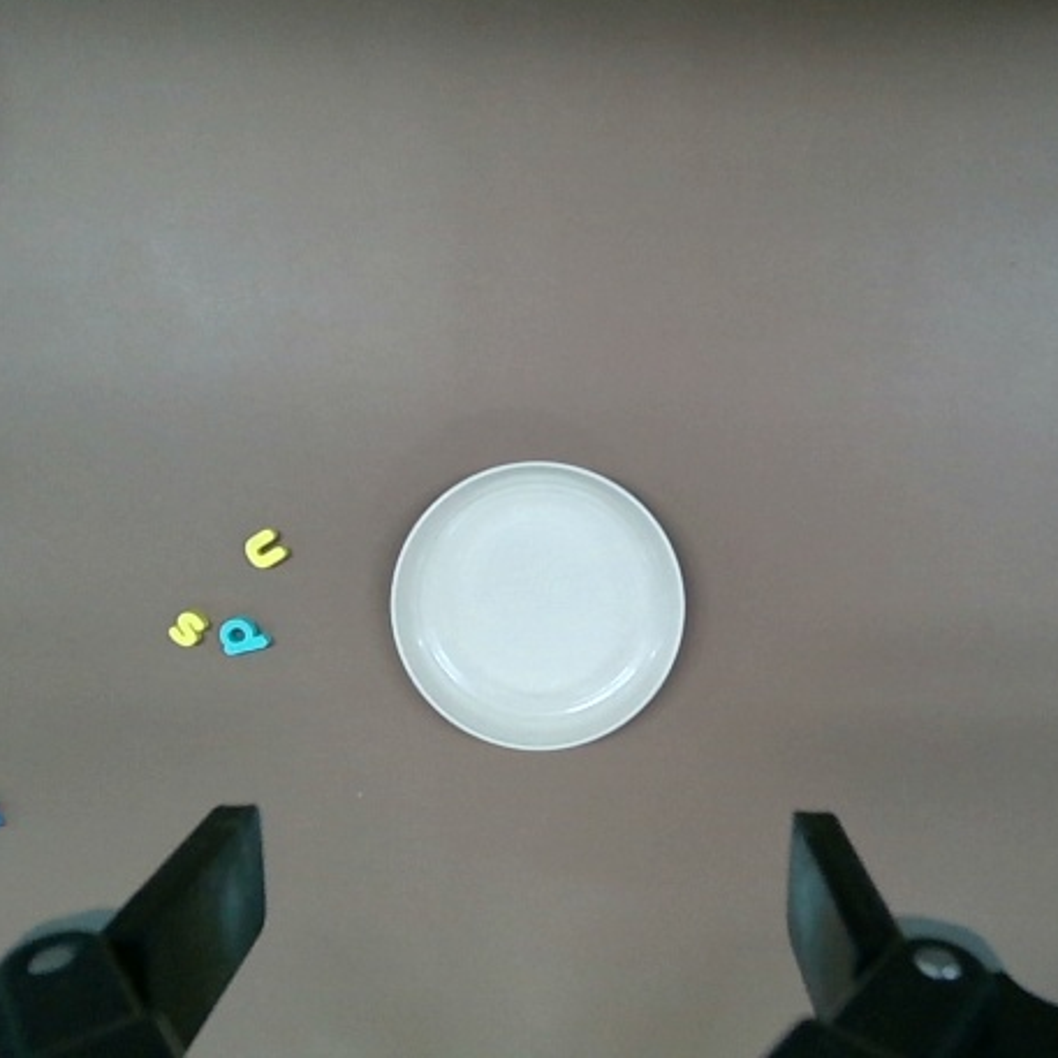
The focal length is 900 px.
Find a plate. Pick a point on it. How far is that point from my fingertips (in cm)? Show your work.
Where the fingertips would meet: at (534, 832), depth ~ 16.4 cm
Plate: at (538, 593), depth ~ 62.0 cm
Forward = object depth - fingertip depth = 62.0 - 16.4 = 45.6 cm
Right of the fingertips ~ -2.7 cm
Down from the fingertips ~ 0.1 cm
Total distance = sqrt(forward**2 + right**2 + down**2) = sqrt(45.6**2 + (-2.7)**2 + 0.1**2) = 45.7 cm
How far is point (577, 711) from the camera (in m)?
0.623
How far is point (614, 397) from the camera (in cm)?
61.3
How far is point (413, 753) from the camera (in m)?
0.639
